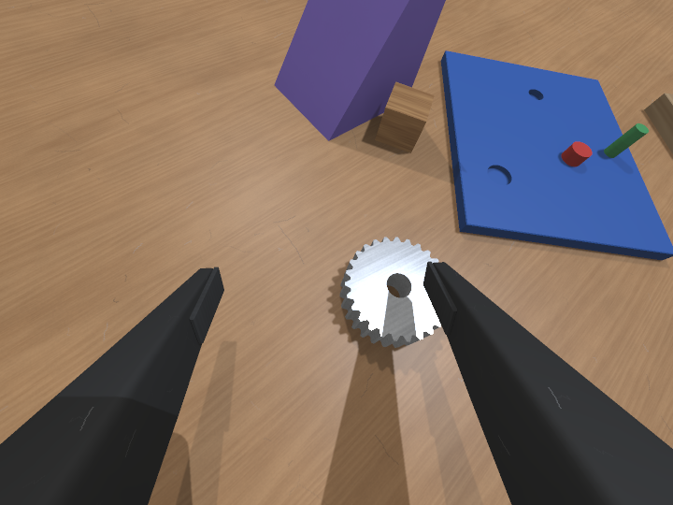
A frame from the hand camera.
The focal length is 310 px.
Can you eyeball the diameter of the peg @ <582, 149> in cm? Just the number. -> 1.3
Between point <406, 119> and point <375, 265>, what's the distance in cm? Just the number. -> 9.5
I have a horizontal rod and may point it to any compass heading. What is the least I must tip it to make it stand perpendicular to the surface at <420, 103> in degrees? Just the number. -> 90
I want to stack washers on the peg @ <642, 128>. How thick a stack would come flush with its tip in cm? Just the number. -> 2.2
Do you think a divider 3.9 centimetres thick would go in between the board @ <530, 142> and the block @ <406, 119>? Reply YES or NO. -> NO
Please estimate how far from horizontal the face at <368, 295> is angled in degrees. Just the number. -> 0
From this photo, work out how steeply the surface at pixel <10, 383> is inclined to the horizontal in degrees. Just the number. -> 0
